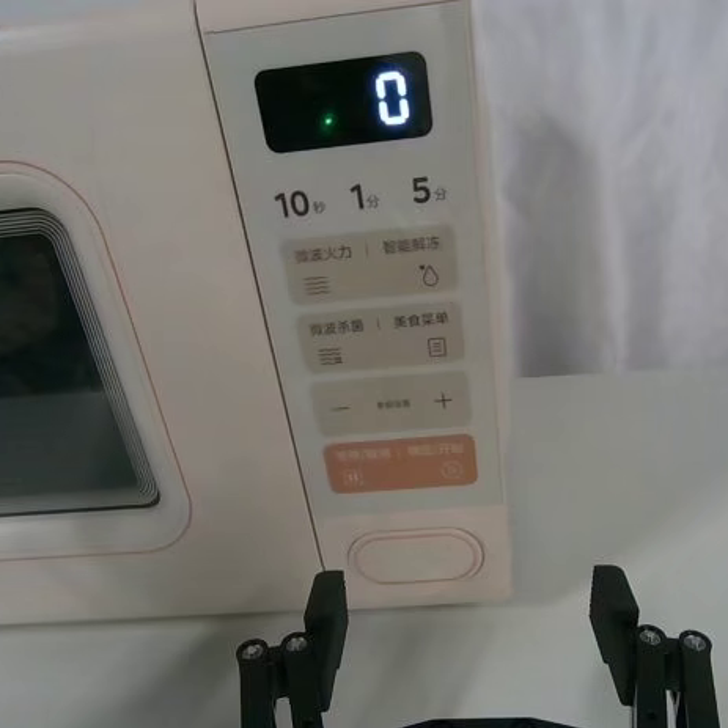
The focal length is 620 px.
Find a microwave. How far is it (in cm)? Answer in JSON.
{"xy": [222, 381], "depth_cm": 23.2}
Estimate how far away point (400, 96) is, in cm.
18.8
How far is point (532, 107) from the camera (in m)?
0.501
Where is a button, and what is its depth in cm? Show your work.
Location: (411, 557)
Edges: (351, 560), (483, 552)
Size in pixels = √((483 - 351)² + (560 - 552)²) = 132 px
Physical size ≈ 5.6 cm
Distance = focal length · physical size / size in pixels = 620 · 5.6 / 132 = 26.3 cm
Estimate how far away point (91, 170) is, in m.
0.202
